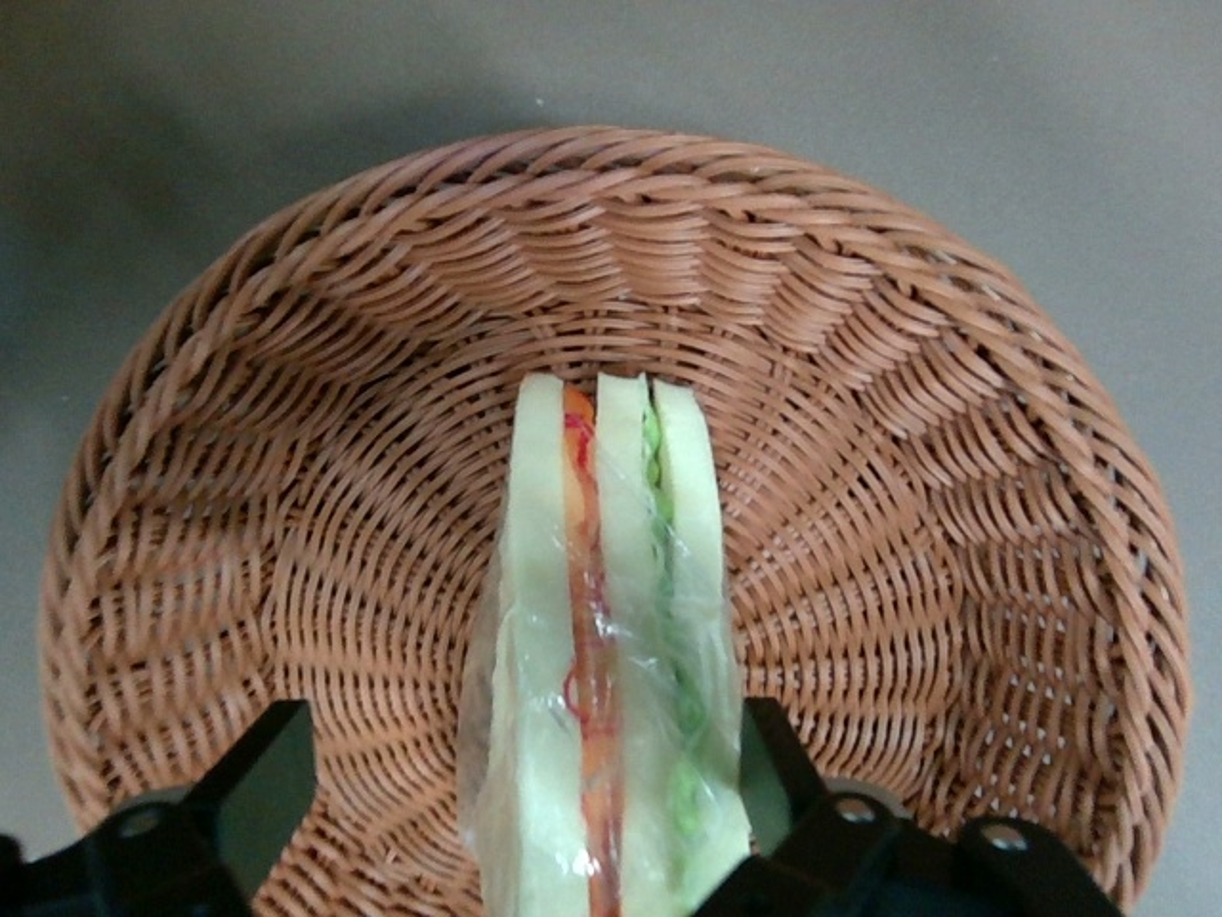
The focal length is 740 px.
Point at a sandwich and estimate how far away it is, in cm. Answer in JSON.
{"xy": [608, 807], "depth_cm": 14.4}
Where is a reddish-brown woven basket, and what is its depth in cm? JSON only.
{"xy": [957, 587], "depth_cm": 22.2}
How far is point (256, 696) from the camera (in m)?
0.235
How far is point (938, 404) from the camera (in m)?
0.190
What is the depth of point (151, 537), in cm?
19.6
